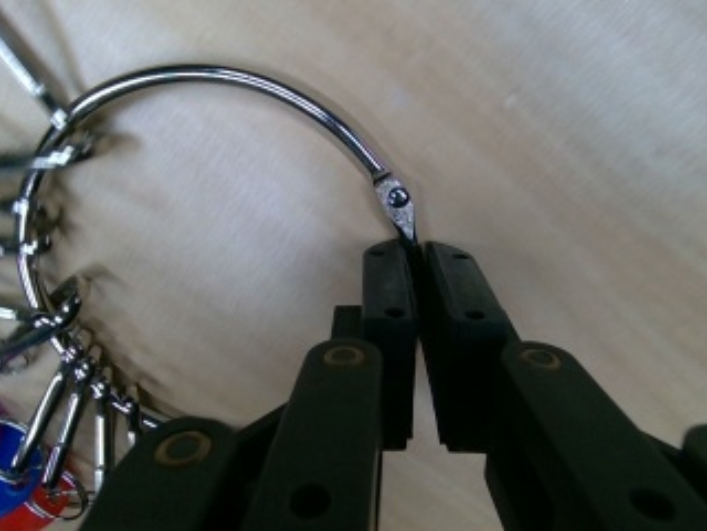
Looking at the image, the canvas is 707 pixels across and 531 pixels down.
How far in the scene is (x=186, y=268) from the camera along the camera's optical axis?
0.360 feet

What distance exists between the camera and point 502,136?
0.096 meters

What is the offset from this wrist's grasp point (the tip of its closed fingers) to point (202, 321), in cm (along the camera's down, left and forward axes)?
(0.7, 4.9, 0.2)

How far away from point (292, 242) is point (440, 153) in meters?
0.037

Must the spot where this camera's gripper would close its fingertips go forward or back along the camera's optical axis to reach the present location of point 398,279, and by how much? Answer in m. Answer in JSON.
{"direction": "back", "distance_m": 0.031}

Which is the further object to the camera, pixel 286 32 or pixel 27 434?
pixel 27 434

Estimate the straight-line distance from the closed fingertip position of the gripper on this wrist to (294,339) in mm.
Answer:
30

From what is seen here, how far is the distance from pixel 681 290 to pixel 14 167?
14.5 cm

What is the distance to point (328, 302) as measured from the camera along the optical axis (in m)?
0.110

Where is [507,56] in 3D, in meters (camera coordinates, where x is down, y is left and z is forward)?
(-0.040, -0.030, 0.091)

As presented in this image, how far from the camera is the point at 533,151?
0.097 meters

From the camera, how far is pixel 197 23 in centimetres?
9.2

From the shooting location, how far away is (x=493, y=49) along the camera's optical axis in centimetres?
9.1

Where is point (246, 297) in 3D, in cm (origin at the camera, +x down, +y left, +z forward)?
(0.7, 2.4, 11.1)

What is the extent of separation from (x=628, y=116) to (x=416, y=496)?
0.349 ft

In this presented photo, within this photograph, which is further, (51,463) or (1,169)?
(51,463)

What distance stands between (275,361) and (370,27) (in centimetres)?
7.6

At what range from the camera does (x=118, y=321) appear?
0.115m

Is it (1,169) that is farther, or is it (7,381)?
(7,381)

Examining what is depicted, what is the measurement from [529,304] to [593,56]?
2.08 inches

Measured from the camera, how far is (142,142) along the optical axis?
10.0 centimetres

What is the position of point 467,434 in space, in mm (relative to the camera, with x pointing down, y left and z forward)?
(27, -19, 77)

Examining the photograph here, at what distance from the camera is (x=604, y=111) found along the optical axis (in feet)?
0.307

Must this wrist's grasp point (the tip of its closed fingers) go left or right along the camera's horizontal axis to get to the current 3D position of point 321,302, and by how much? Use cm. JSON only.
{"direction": "left", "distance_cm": 2.1}

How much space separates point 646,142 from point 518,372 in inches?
2.47
